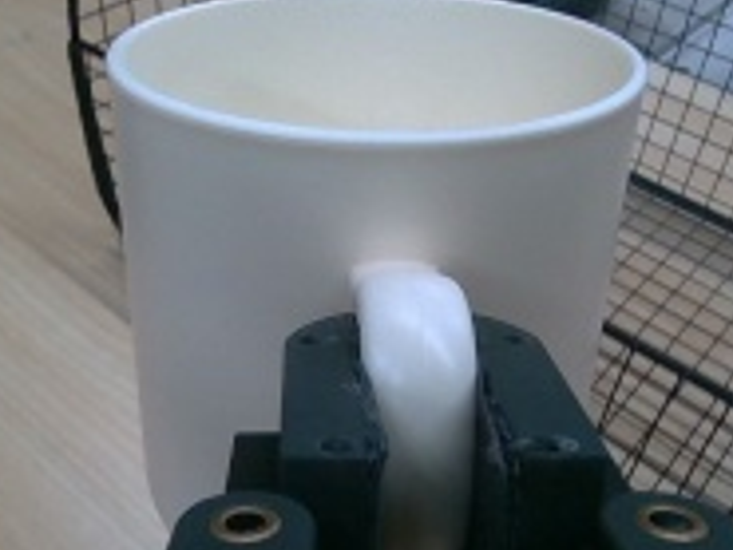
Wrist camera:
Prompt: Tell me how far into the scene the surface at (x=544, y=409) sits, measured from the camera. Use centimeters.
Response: It's about 7.8 cm away.

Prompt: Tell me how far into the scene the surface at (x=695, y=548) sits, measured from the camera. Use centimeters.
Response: It's about 6.6 cm away.

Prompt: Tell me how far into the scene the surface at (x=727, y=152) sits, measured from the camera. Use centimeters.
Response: It's about 46.1 cm away.

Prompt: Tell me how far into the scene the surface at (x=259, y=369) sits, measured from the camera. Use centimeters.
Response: It's about 10.2 cm away.

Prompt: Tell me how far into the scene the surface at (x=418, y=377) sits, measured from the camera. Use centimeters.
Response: It's about 8.0 cm away.

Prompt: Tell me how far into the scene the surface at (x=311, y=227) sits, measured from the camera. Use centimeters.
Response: It's about 9.1 cm away.

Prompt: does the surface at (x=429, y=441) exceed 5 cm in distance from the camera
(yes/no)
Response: Yes.

